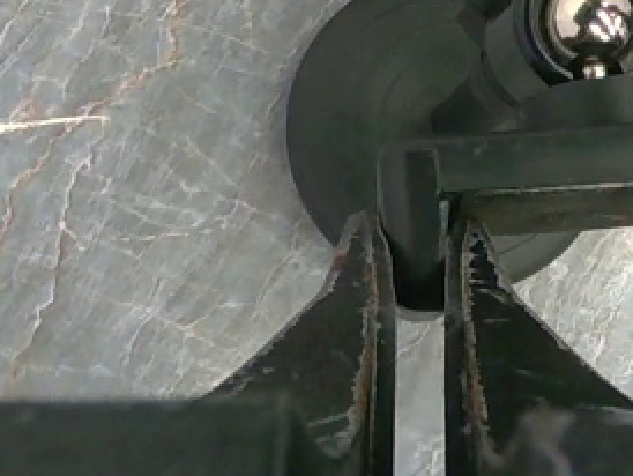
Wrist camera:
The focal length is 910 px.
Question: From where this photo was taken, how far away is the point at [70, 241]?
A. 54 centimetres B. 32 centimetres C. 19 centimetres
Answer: B.

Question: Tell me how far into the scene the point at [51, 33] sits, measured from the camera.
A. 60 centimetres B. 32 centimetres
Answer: B.

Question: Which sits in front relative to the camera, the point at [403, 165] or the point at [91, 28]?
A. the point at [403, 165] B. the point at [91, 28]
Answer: A.

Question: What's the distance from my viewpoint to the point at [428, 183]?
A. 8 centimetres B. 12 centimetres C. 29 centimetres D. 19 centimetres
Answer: B.

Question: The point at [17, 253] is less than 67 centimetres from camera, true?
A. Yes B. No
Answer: A.

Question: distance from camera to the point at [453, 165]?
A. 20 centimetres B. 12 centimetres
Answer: B.

